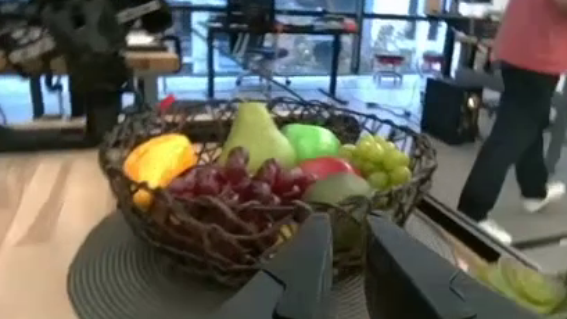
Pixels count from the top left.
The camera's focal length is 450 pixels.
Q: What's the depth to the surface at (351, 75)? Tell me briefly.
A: Looking through the camera, the surface at (351, 75) is about 493.6 centimeters away.
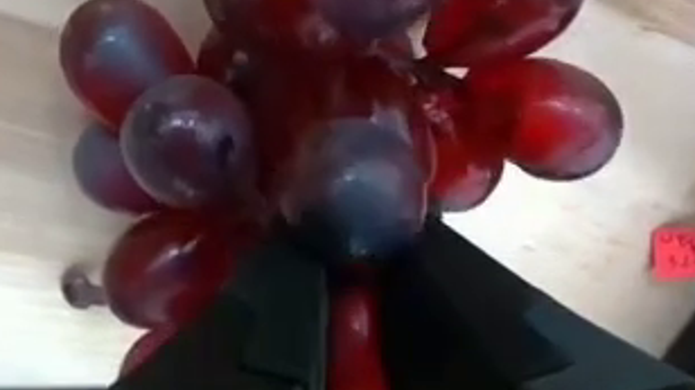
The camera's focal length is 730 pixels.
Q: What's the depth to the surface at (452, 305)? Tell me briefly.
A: Looking through the camera, the surface at (452, 305) is about 7.6 centimeters away.
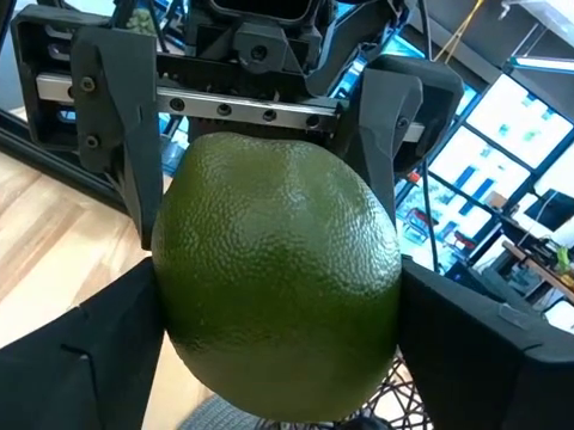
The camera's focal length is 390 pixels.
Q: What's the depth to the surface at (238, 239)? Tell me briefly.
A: Looking through the camera, the surface at (238, 239) is about 8.1 centimeters away.
